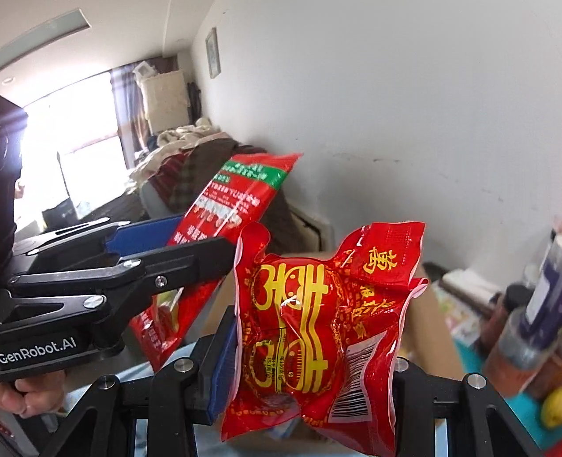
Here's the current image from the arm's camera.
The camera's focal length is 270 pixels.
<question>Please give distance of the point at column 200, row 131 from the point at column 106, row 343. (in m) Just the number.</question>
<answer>2.32</answer>
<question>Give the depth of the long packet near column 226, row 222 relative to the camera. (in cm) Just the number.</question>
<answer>13</answer>
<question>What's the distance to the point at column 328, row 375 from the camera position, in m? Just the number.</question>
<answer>0.09</answer>
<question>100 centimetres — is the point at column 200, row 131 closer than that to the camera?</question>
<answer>No</answer>
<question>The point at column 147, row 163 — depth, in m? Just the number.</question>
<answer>1.71</answer>
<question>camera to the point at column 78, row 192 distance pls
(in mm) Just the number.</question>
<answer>2987</answer>
